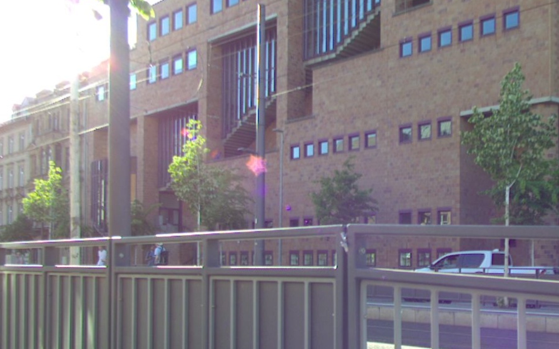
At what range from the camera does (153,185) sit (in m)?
52.2

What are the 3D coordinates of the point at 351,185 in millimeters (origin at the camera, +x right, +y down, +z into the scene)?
(3740, 558, 31963)

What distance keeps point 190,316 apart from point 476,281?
7404mm

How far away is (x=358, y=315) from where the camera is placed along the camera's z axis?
1433cm

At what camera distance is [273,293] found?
20686 mm

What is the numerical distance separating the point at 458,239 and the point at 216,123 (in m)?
22.4

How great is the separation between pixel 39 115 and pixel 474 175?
163ft

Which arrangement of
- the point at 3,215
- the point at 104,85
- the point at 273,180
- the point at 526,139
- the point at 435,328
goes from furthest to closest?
the point at 3,215, the point at 273,180, the point at 526,139, the point at 435,328, the point at 104,85

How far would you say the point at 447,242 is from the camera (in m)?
29.9

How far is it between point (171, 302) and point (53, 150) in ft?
149

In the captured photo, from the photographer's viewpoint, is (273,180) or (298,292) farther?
(273,180)

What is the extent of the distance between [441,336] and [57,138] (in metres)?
56.5

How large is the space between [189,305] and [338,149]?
862 inches

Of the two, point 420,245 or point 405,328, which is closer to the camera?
point 405,328

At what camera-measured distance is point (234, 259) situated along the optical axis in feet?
7.22

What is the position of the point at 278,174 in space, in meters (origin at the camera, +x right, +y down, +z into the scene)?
(0.01, 0.05, 39.68)

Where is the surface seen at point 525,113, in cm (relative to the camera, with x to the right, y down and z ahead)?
(564, -137, 1399)

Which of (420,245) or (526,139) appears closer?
(526,139)

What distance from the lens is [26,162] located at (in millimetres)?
68890

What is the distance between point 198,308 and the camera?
18.9 m

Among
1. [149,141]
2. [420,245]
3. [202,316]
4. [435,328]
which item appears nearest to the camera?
[435,328]

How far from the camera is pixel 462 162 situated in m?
30.1

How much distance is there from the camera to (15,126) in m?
70.8
